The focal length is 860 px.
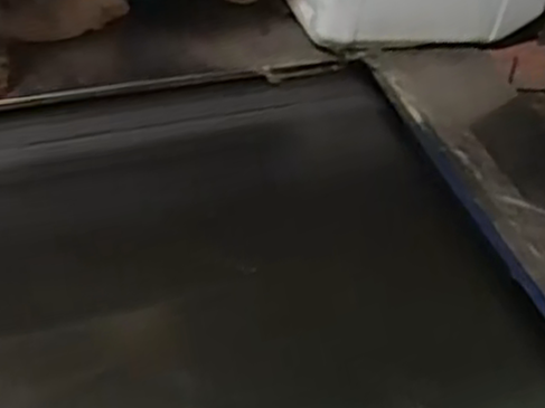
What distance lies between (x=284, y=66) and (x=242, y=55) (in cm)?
5.0

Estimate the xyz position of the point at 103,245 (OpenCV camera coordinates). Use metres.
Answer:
(-0.141, 0.035, 0.718)

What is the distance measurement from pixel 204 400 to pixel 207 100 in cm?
32.2

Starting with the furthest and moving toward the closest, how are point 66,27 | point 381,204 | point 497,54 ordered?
point 497,54
point 66,27
point 381,204

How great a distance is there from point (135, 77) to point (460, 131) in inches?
12.78

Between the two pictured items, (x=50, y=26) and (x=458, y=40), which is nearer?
(x=50, y=26)

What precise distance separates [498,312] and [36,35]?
51.1cm

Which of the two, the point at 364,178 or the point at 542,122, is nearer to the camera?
the point at 364,178

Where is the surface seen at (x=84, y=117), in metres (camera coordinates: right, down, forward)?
(-0.174, -0.080, 0.795)

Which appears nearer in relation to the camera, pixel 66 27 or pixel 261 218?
pixel 261 218

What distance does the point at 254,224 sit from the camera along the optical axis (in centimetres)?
75.3

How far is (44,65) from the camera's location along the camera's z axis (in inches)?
34.49

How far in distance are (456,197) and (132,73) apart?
34.7 centimetres

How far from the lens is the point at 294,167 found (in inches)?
31.98

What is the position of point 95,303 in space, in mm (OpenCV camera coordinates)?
(-147, 83, 713)

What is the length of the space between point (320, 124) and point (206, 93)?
0.117 meters

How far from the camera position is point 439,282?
72.4cm

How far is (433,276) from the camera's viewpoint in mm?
728

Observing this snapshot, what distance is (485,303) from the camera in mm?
699

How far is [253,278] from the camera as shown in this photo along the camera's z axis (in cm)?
72.4

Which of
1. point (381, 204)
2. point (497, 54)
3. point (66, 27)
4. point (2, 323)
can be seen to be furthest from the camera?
point (497, 54)

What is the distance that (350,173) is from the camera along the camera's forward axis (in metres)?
0.813

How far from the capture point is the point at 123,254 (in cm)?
71.7
